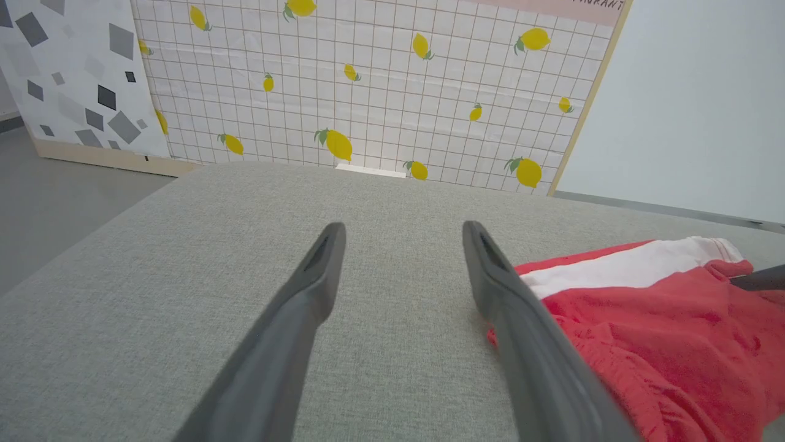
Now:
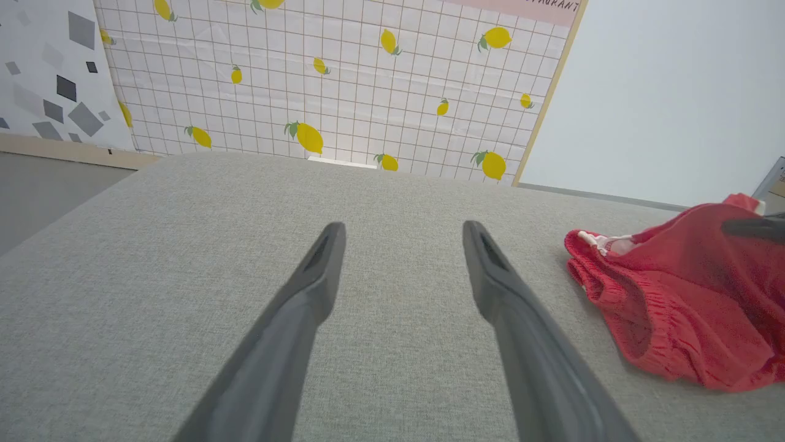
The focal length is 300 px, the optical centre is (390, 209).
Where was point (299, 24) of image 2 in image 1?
[331, 30]
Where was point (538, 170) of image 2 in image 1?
[579, 177]
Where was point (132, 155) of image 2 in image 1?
[167, 161]
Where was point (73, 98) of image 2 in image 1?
[113, 107]
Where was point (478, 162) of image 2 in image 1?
[512, 169]
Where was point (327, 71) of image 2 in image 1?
[358, 77]
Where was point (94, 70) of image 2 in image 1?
[133, 79]
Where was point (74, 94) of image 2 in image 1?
[114, 103]
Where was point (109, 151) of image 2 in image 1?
[146, 158]
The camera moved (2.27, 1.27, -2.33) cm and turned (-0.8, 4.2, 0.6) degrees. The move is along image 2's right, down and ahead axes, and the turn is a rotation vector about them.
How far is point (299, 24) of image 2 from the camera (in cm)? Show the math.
Match in image 1: (331, 30)
Lens distortion: small
Corrected for the turn = (331, 30) rotated by (0.8, -4.2, -0.6) degrees = (305, 22)
Parallax in x = 305 - 299 = 6 px, too small to triangulate
Depth by eye ≈ 76.8 cm
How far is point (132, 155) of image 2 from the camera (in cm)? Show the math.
Match in image 1: (167, 161)
Lens distortion: small
Corrected for the turn = (167, 161) rotated by (0.8, -4.2, -0.6) degrees = (130, 156)
Parallax in x = 130 - 132 = -2 px, too small to triangulate
Depth by eye ≈ 98.2 cm
